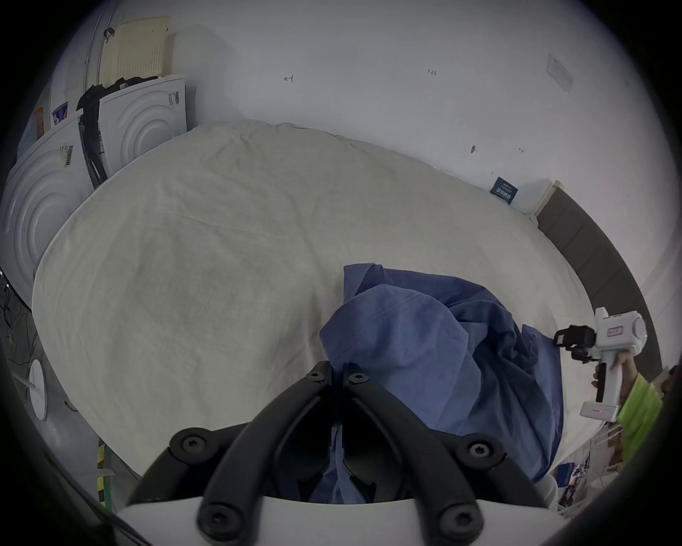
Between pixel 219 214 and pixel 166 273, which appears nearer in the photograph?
pixel 166 273

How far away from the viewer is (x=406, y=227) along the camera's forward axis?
38.8 centimetres

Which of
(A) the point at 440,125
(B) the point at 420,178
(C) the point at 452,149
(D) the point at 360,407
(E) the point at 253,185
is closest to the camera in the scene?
(D) the point at 360,407

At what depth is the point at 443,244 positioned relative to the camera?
0.385 meters

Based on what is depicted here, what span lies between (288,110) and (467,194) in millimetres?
942

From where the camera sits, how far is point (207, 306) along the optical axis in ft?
0.668

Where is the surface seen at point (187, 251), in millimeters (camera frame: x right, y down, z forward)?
(-225, -34, 241)

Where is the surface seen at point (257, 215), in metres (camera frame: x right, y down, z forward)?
(-0.140, -0.097, 0.311)

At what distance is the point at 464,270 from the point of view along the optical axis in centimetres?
34.7

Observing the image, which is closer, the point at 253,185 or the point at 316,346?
the point at 316,346

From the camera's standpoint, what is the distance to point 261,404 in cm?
15.9

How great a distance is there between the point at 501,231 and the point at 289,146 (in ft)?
2.510

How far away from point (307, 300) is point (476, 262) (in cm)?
37.0

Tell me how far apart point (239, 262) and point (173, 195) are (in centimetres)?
27.1

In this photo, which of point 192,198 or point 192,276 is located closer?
point 192,276

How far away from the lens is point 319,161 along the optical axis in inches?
20.37

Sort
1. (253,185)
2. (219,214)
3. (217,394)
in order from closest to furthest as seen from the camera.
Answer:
(217,394) → (219,214) → (253,185)

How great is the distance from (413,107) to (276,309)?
3.397ft

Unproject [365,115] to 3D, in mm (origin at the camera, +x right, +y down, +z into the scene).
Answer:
(118, -760, 771)

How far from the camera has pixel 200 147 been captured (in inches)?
19.10

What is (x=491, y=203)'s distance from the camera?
0.732m

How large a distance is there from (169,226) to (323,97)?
3.019ft

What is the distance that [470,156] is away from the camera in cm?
80.2
